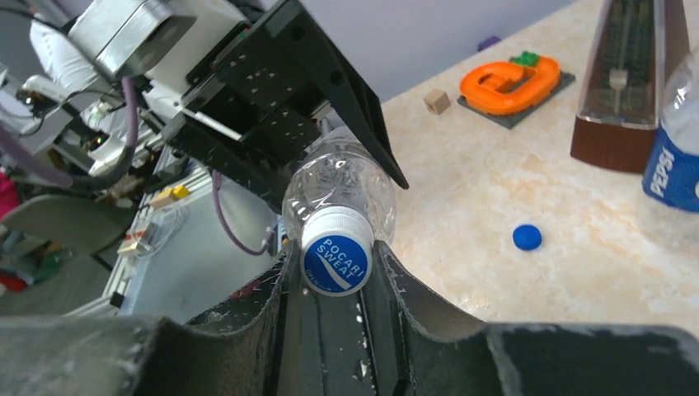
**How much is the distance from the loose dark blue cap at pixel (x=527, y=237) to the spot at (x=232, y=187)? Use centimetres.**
63.7

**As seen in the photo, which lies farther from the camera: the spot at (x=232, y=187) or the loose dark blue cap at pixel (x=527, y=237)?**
spot at (x=232, y=187)

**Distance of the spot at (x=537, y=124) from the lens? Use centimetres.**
51.9

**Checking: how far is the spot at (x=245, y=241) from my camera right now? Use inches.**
26.3

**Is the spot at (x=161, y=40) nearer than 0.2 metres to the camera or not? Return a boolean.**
true

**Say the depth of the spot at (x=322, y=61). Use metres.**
0.194

